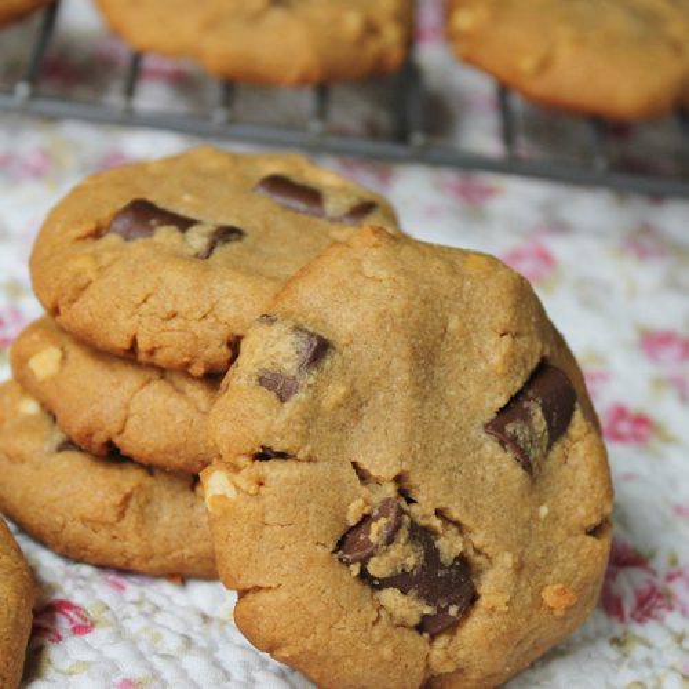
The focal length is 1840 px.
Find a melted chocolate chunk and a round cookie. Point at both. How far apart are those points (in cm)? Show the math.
Melted chocolate chunk: pixel (415, 580), depth ≈ 32.4 cm
Round cookie: pixel (188, 251), depth ≈ 34.8 cm
Difference across the image ≈ 7.3 cm
Depth difference = 34.8 - 32.4 = 2.4 cm
Total distance = √(difference across the image² + depth difference²) = √(7.3² + 2.4²) = 7.7 cm
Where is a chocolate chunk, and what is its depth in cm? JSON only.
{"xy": [535, 416], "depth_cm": 33.9}
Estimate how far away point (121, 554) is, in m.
0.354
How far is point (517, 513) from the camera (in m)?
0.334
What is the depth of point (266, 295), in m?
0.339
